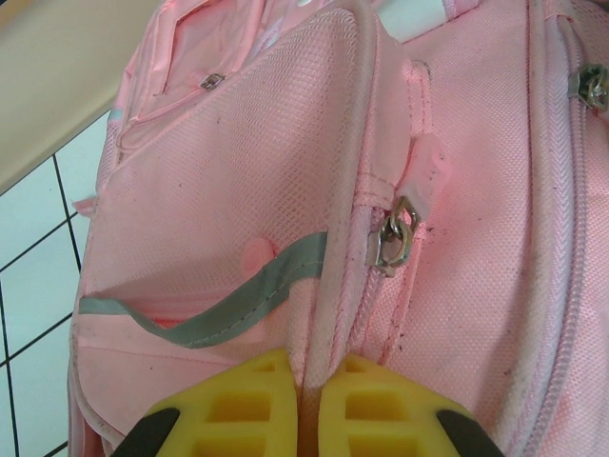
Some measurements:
**is the point at [384, 351] further away than 20 cm from cam
(Y/N)**
N

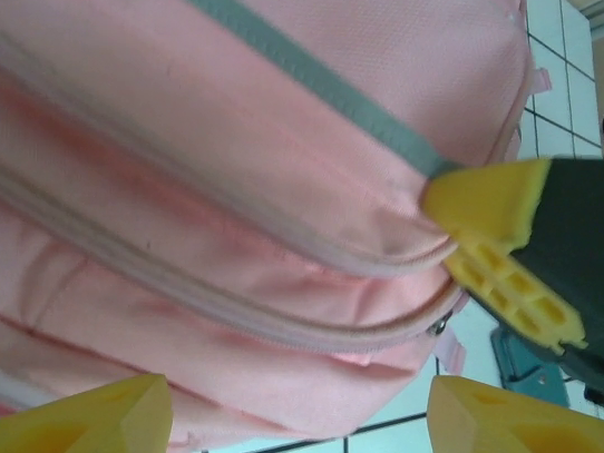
**is the point at [574, 225] further away than 28 cm from cam
(Y/N)**
N

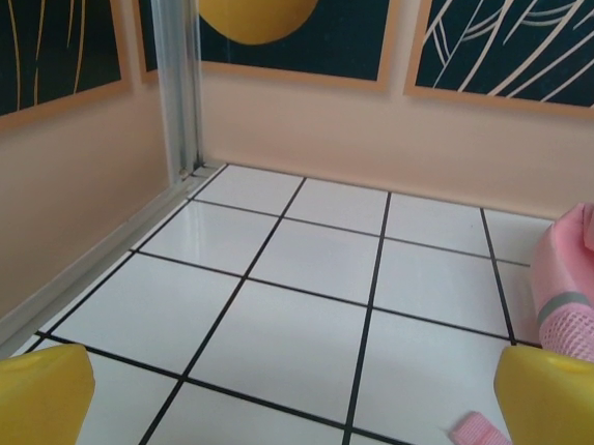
**is the point at [217, 220] further away than 26 cm from cam
(Y/N)**
Y

